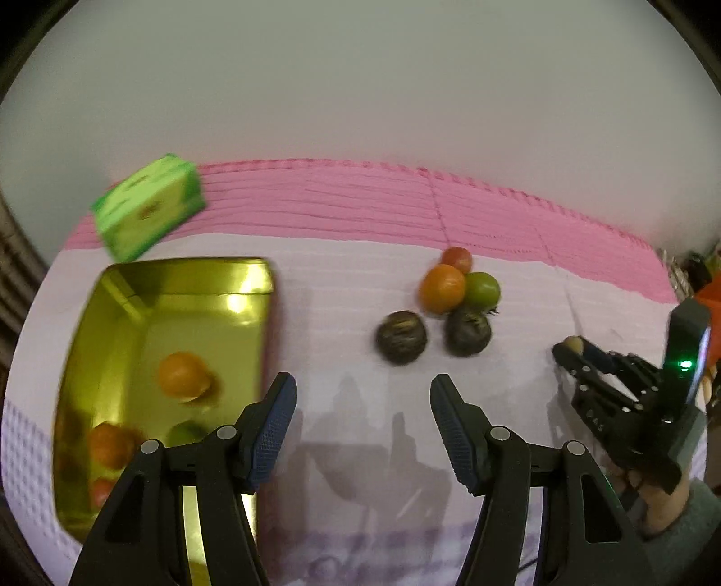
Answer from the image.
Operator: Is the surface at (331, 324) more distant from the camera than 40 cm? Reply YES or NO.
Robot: NO
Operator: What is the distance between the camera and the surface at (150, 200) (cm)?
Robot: 21.1 cm
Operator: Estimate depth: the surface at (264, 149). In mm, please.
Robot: 325 mm
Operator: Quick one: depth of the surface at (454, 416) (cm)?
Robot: 8.4 cm
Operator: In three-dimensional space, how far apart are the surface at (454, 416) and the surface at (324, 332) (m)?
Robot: 0.141 m
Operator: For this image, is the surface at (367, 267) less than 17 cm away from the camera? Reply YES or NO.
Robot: NO
